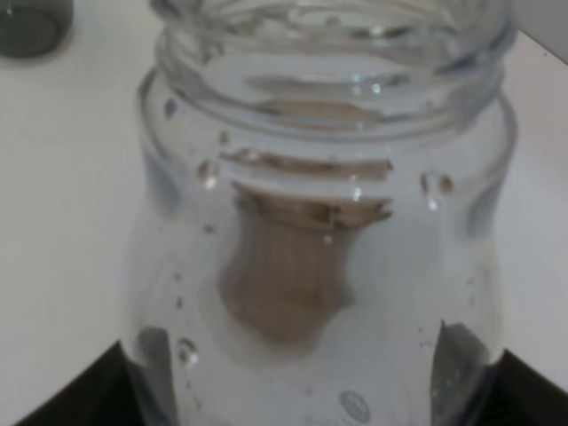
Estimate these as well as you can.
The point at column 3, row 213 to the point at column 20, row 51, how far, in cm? approx. 10.7 centimeters
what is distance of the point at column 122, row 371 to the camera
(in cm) approx. 10.9 centimeters
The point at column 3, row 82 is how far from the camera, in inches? approx. 12.7 inches
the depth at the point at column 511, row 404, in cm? approx. 8.5 centimeters
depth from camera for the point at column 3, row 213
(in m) approx. 0.288 meters
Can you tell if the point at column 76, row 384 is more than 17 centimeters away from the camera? no
